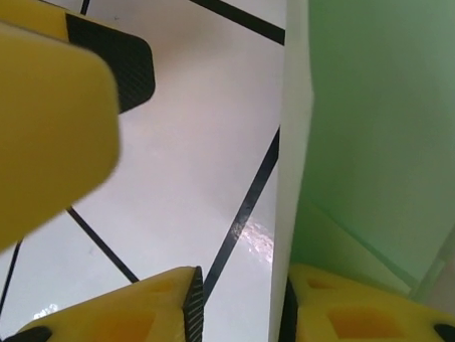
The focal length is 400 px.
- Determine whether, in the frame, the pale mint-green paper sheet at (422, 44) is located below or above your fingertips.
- Above
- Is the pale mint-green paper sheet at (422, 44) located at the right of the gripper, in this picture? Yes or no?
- Yes
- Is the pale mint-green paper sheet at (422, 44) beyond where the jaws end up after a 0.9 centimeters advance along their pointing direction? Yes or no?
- Yes
